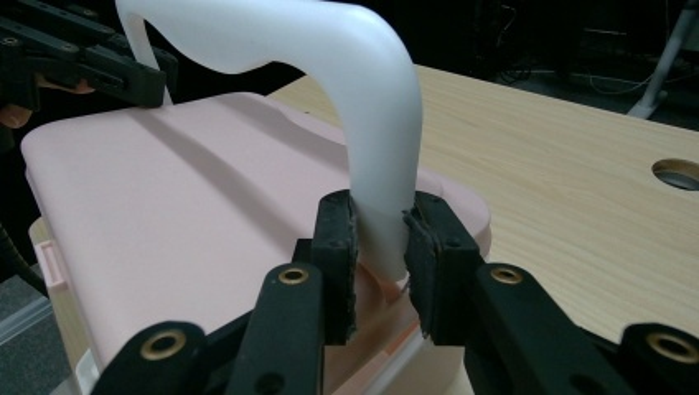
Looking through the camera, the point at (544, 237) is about 32.2 centimeters away.
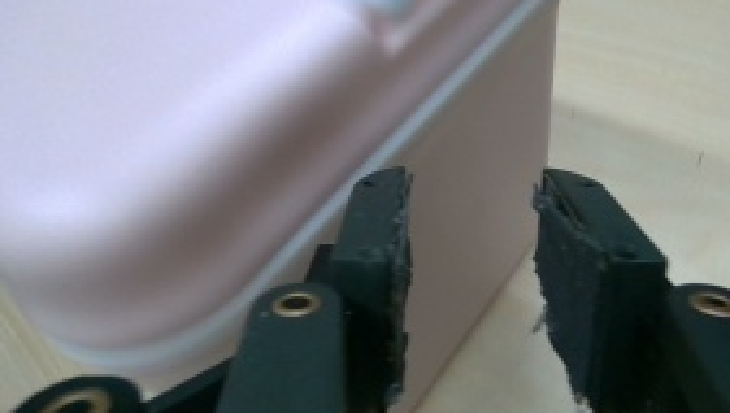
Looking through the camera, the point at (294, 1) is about 12.3 centimeters away.
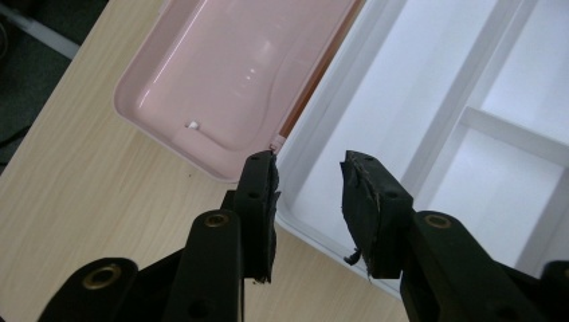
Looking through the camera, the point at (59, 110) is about 38.9 centimeters away.
